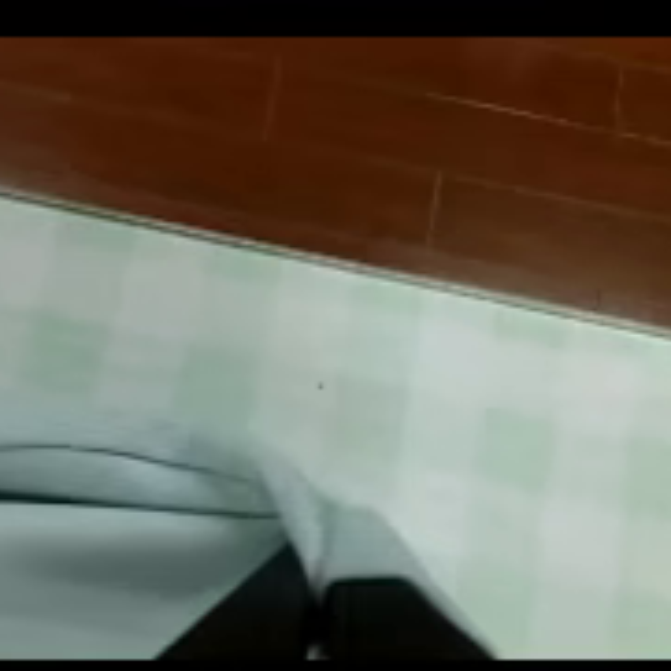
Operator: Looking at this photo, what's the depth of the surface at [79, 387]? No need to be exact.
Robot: around 42 centimeters
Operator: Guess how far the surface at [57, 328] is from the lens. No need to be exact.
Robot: around 43 centimeters
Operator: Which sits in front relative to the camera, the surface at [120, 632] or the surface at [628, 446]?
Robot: the surface at [120, 632]
